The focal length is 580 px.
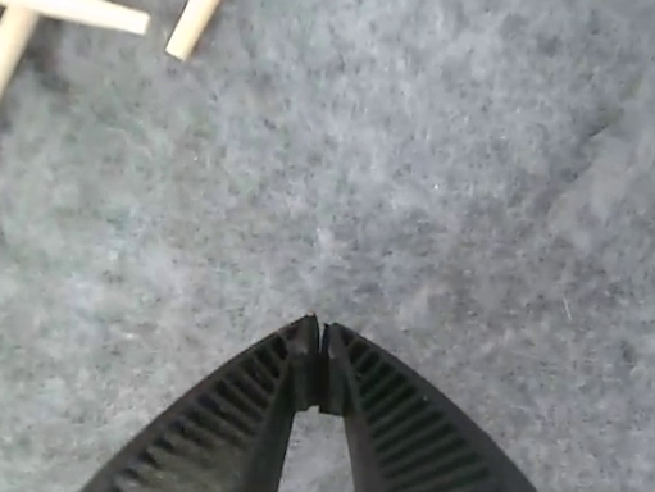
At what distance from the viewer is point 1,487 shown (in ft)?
0.449

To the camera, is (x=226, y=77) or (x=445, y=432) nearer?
(x=445, y=432)

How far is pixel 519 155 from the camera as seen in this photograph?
0.450ft

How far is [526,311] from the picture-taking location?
14.1cm

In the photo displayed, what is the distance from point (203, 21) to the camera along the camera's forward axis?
0.415 feet

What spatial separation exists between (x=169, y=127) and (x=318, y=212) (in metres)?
0.038

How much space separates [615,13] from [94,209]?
12.9cm

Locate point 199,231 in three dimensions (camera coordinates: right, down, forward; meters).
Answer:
(-0.029, -0.003, 0.133)

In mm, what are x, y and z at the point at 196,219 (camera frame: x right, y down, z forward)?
(-30, -6, 133)

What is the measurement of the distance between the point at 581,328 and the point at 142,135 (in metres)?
0.115

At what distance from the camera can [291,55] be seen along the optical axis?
0.131 m

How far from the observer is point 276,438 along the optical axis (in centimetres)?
10.5

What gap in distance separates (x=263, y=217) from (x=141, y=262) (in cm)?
2.9

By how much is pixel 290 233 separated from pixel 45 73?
2.43 inches

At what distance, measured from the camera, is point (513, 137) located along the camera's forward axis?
137 millimetres

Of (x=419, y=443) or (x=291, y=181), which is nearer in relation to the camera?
(x=419, y=443)

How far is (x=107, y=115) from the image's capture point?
0.424ft

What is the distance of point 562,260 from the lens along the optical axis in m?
0.140

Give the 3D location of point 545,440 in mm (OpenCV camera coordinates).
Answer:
(56, 50, 145)

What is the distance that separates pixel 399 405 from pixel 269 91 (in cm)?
7.5
